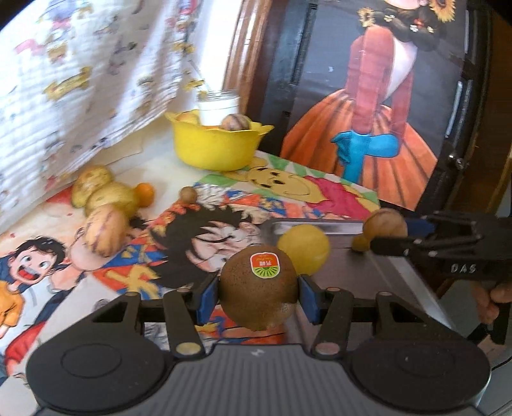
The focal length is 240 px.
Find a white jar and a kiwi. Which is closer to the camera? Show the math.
White jar: at (216, 104), depth ≈ 39.1 cm
Kiwi: at (258, 298), depth ≈ 13.1 cm
Comparison: 13.1 < 39.1
Closer: kiwi
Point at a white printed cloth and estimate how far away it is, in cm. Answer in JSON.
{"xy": [88, 71], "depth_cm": 18.2}
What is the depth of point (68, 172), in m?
0.235
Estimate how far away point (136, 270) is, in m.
0.210
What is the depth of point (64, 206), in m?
0.250
